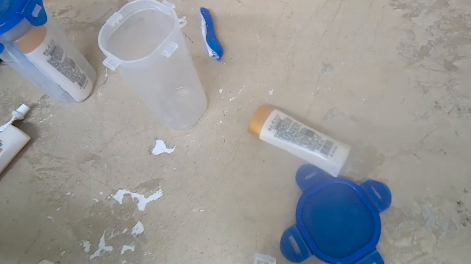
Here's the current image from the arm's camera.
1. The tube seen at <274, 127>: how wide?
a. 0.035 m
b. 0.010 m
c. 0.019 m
a
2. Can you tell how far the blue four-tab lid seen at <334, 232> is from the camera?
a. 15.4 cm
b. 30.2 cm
b
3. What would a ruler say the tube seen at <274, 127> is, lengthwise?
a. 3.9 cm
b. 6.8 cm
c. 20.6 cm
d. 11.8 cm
d
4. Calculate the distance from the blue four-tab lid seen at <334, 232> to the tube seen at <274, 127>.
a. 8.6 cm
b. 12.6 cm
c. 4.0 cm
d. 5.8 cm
b
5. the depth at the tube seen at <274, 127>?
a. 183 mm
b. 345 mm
b
